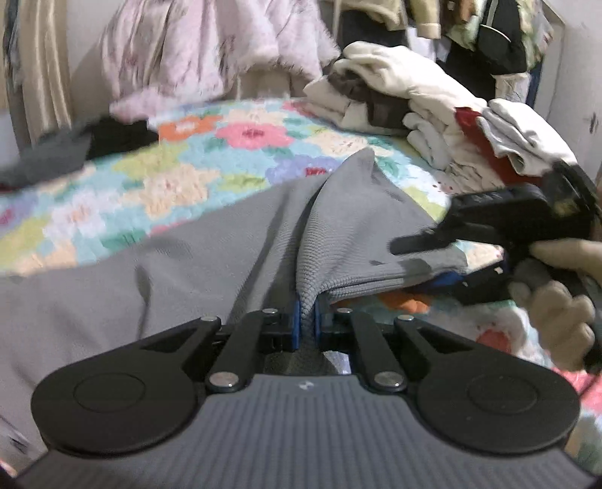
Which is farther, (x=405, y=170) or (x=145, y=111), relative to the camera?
(x=145, y=111)

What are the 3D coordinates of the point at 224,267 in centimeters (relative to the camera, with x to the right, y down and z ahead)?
(-6.8, 2.9, 23.0)

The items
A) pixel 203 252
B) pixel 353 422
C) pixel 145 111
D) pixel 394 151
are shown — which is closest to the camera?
pixel 353 422

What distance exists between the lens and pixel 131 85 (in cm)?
76.8

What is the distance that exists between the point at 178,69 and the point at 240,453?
915 millimetres

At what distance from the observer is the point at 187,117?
64.2 centimetres

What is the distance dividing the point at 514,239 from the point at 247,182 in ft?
1.084

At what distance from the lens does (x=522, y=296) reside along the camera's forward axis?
16.4cm

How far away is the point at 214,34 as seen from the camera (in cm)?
70.8

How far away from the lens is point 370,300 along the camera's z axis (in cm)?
23.8

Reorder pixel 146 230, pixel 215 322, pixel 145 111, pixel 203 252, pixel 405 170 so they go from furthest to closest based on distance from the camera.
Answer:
pixel 145 111, pixel 405 170, pixel 146 230, pixel 203 252, pixel 215 322

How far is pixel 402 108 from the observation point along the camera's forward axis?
22.52 inches

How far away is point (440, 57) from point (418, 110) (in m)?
0.998

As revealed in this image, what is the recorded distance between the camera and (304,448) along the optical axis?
4.1 centimetres

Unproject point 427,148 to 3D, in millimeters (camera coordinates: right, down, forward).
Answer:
(256, -178, 533)

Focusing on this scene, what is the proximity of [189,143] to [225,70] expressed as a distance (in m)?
0.445

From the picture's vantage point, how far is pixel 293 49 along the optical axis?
34.08 inches

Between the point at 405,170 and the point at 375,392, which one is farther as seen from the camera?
the point at 405,170

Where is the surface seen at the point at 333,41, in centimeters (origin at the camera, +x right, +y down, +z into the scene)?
(12.5, -83.1, 101.4)

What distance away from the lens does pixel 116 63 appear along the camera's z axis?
724 mm

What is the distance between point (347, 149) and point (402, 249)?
14.00 inches

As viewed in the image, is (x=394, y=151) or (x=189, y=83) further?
(x=189, y=83)

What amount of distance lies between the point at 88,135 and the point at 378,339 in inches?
26.62
